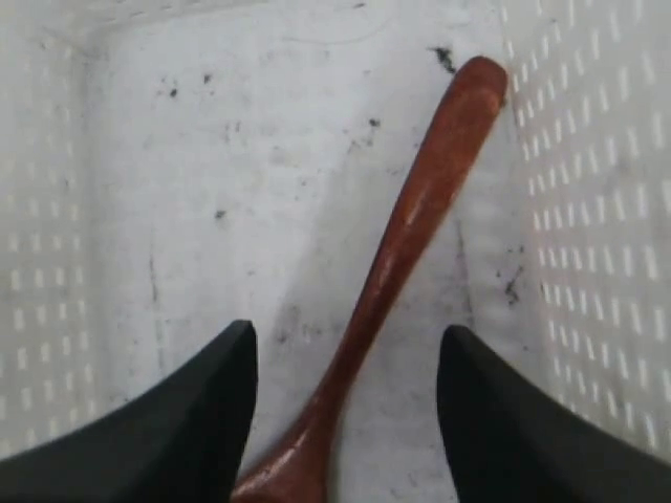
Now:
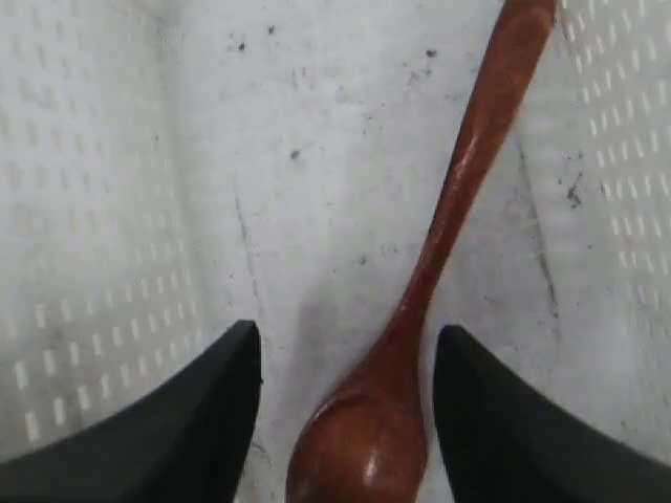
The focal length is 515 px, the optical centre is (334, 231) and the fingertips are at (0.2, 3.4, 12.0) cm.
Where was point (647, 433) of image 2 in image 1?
out of view
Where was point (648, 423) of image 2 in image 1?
out of view
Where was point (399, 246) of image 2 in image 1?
[323, 327]
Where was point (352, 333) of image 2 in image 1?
[262, 417]
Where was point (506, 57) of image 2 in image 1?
[451, 134]
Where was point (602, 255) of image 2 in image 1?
[537, 358]
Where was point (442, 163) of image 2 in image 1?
[377, 242]
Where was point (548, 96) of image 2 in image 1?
[493, 182]
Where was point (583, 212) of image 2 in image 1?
[520, 309]
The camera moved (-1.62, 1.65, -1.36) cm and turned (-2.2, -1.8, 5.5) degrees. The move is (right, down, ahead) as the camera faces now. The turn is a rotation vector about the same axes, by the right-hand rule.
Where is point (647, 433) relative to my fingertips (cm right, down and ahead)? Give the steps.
Same point in image 1: out of view, so can't triangulate
Depth ≈ 15.2 cm
Right of the camera ≈ 9.1 cm
Down from the camera ≈ 5.9 cm
Offset = (right, down, depth) - fingertips = (9.1, 5.9, 15.2) - (0.2, 3.4, 12.0) = (8.9, 2.5, 3.2) cm
If I closed now, would that point be between the fingertips? no
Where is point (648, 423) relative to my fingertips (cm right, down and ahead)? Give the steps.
Same point in image 1: out of view, so can't triangulate
Depth ≈ 15.1 cm
Right of the camera = (x - centre x) · depth / focal length = (648 - 334) · 15.1 / 515 = 9.2 cm
Down from the camera = (y - centre y) · depth / focal length = (423 - 231) · 15.1 / 515 = 5.6 cm
Offset = (right, down, depth) - fingertips = (9.2, 5.6, 15.1) - (0.2, 3.4, 12.0) = (9.0, 2.2, 3.1) cm
If I closed now, would that point be between the fingertips? no
